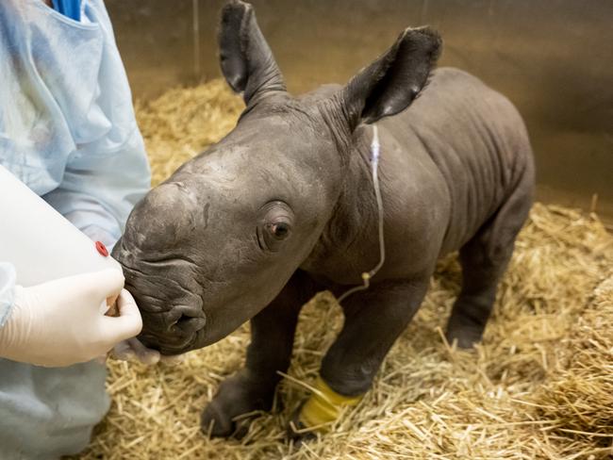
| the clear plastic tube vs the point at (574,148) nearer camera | clear plastic tube |
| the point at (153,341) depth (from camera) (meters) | 1.40 |
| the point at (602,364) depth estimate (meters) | 1.53 |
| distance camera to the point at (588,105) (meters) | 2.15 |
